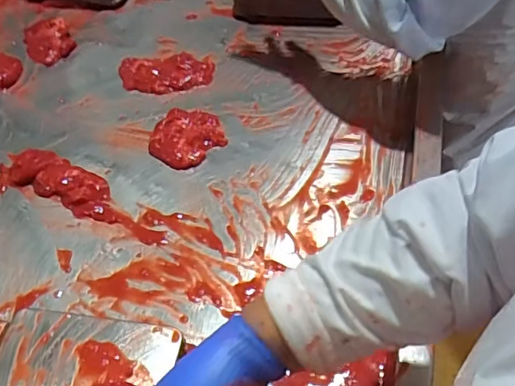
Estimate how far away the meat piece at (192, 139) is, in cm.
82.9
